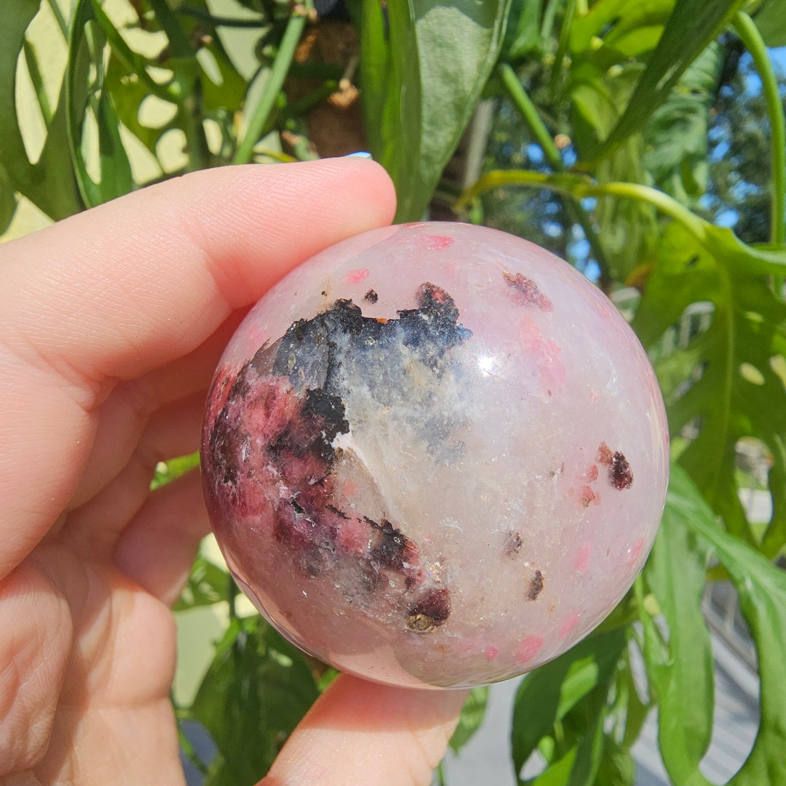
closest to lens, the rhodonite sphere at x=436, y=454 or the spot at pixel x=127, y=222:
the rhodonite sphere at x=436, y=454
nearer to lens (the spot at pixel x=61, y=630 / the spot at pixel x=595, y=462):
the spot at pixel x=595, y=462
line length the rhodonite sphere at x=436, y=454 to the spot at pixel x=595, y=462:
2.4 cm
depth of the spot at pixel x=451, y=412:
12.4 cm
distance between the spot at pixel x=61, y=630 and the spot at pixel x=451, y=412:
8.5 cm
